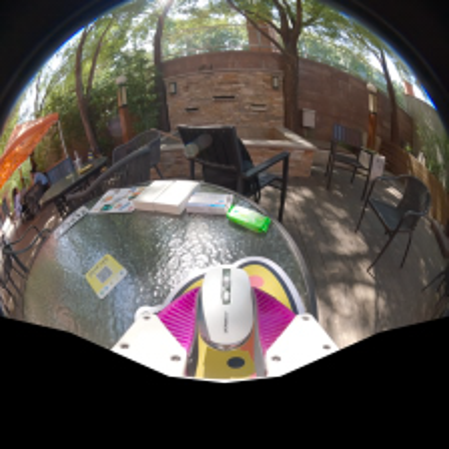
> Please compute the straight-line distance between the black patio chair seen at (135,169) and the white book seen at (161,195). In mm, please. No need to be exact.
about 527 mm
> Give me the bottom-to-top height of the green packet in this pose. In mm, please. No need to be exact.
about 18 mm
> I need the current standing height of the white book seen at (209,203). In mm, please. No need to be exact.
about 19 mm
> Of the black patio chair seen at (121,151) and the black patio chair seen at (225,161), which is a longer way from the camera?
the black patio chair seen at (121,151)
